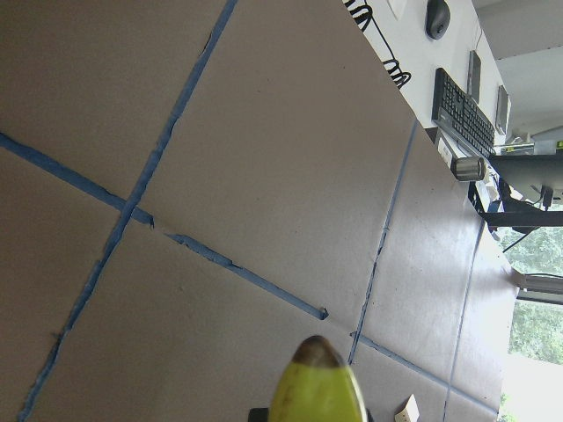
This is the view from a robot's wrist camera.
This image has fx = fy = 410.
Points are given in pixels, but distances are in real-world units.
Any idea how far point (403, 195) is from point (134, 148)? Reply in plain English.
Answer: The actual distance between point (403, 195) and point (134, 148) is close to 48.5 centimeters.
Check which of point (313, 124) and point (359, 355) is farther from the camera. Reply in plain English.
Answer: Of point (313, 124) and point (359, 355), the camera is farther from point (359, 355).
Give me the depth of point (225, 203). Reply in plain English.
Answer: Relative to the camera, point (225, 203) sits at a depth of 41.9 centimeters.
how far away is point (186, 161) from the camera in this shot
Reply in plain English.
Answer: The distance from the camera to point (186, 161) is 38.4 centimeters.
